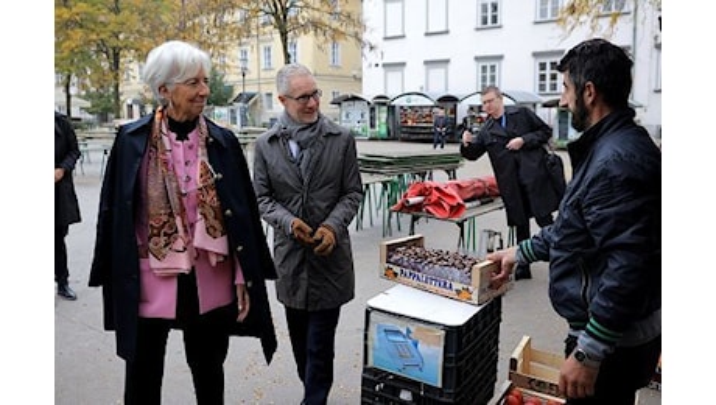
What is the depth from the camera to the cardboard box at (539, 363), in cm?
305.1
